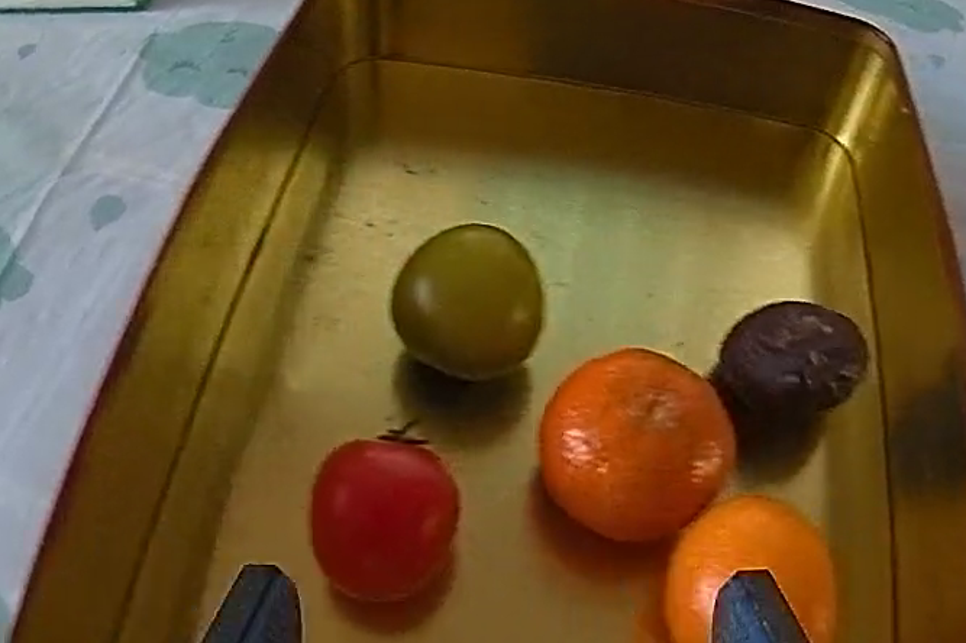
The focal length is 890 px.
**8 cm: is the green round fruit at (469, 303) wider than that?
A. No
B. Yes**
A

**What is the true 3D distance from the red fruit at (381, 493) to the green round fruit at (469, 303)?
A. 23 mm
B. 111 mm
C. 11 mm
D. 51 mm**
D

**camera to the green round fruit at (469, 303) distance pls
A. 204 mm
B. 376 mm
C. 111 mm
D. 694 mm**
A

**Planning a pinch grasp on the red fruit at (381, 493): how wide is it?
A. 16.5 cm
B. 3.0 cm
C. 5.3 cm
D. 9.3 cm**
B

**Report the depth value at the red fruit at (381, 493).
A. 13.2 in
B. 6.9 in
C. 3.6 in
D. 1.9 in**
B

